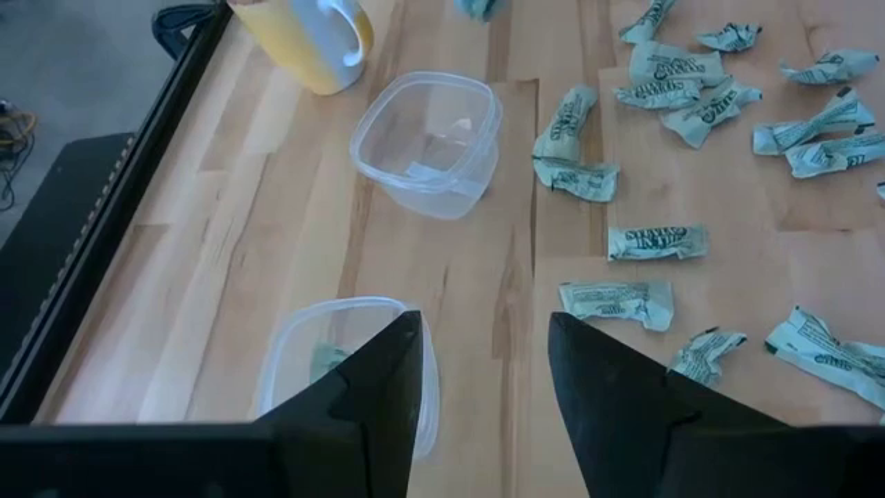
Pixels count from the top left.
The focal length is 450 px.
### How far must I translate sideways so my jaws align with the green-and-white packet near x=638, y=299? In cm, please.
right 9.2 cm

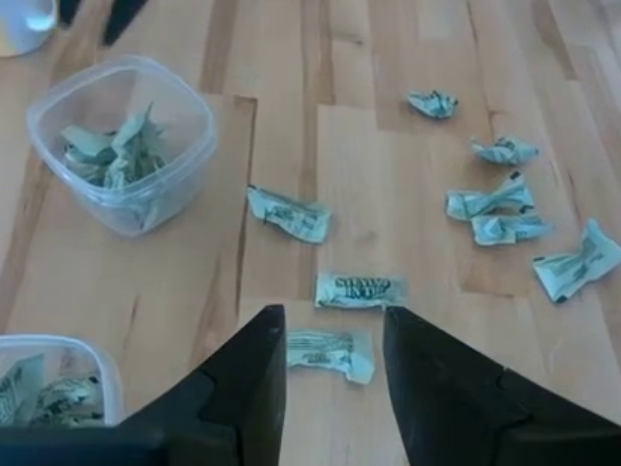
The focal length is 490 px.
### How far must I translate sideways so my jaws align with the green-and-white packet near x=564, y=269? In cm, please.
right 15.6 cm

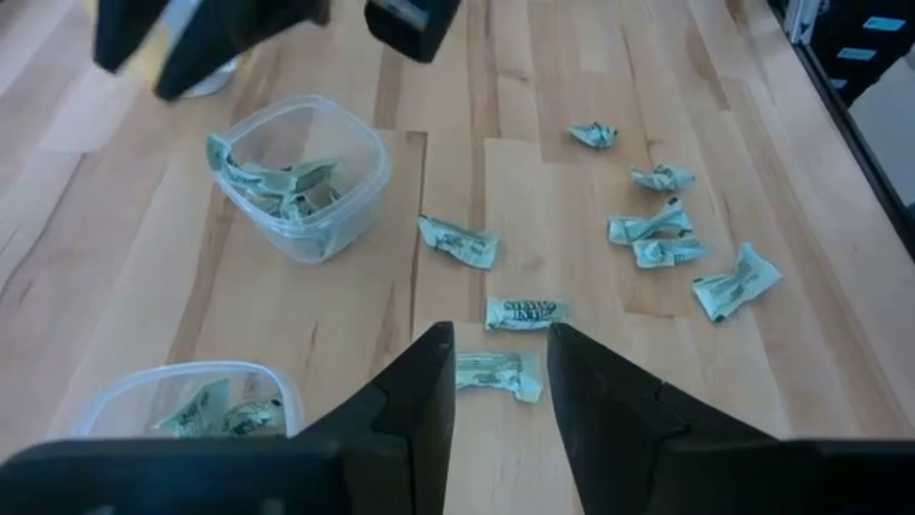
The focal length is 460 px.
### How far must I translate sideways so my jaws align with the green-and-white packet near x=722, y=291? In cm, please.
right 15.8 cm

